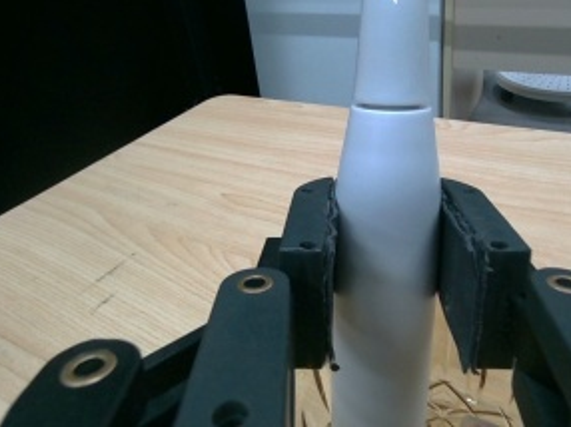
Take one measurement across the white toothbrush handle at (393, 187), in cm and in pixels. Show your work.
Real size ≈ 2.3 cm
Endpoints: (336, 186), (440, 189)
Size in the image = √((440 - 336)² + (189 - 186)²) = 104 px
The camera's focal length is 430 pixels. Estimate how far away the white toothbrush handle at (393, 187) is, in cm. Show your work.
Distance from the camera = focal length · real size / size in the image = 430 · 2.3 / 104 = 9.5 cm
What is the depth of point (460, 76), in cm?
151.2
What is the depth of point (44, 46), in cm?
107.9
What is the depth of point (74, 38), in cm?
113.2
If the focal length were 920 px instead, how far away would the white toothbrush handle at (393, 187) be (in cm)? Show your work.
Distance from the camera = focal length · real size / size in the image = 920 · 2.3 / 104 = 20.3 cm
